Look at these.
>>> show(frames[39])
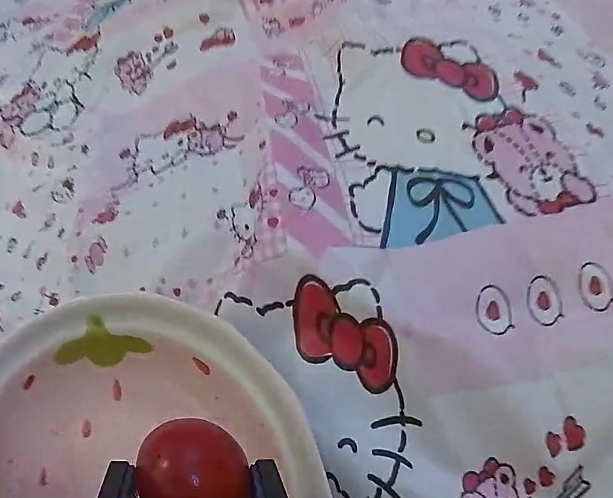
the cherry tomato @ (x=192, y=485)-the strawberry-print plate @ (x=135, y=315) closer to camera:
The cherry tomato.
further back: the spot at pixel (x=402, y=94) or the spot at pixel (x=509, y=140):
The spot at pixel (x=402, y=94).
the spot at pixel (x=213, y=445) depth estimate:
10.6 cm.
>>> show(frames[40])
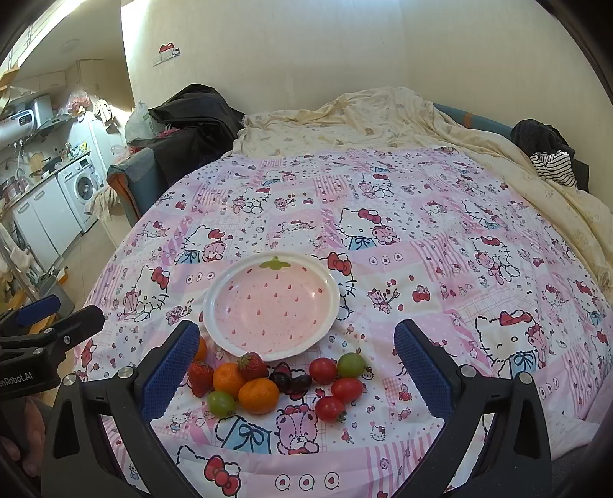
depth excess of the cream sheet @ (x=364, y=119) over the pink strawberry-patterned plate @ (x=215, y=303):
82.7 cm.
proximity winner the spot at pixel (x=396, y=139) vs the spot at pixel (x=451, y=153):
The spot at pixel (x=451, y=153).
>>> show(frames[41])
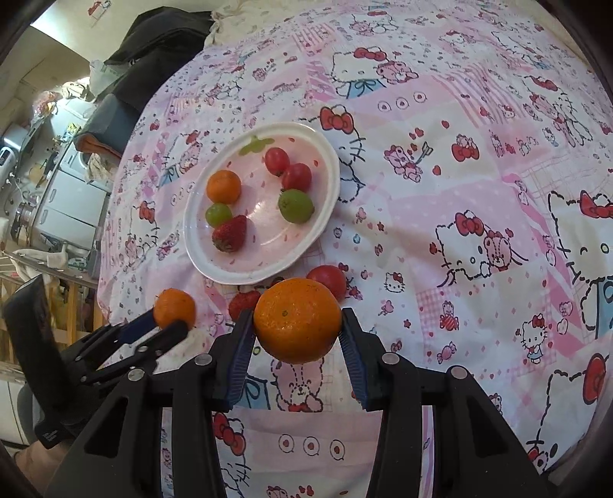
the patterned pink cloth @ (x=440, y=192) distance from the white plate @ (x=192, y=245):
26.6 cm.
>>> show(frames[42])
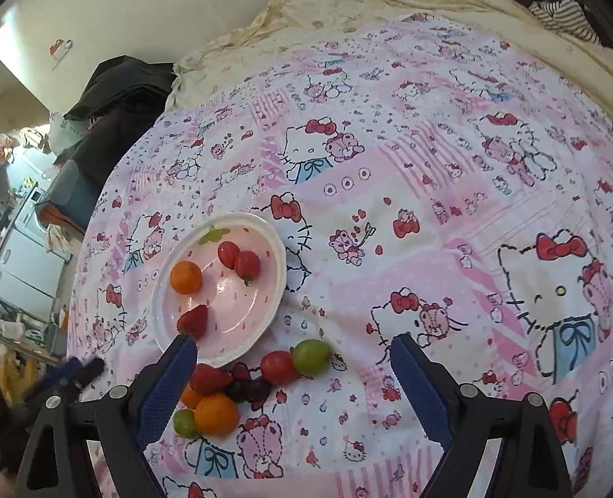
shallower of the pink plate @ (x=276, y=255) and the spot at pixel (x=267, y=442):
The spot at pixel (x=267, y=442).
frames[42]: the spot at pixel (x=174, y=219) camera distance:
39.6 cm.
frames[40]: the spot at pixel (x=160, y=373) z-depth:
7.1 cm.
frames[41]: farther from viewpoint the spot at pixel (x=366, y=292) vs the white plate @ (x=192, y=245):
The white plate @ (x=192, y=245).
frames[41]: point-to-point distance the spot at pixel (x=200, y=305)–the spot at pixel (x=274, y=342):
18.2 cm.
